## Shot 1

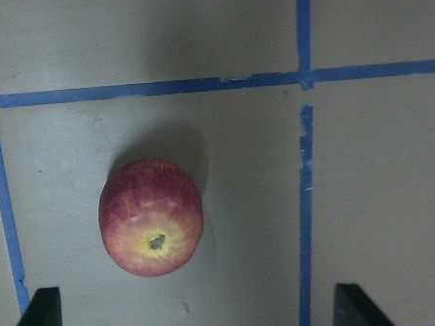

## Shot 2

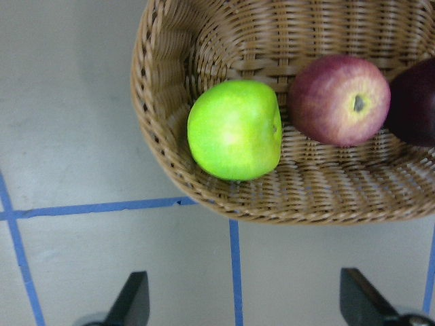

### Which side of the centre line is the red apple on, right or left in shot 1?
left

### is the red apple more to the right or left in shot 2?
right

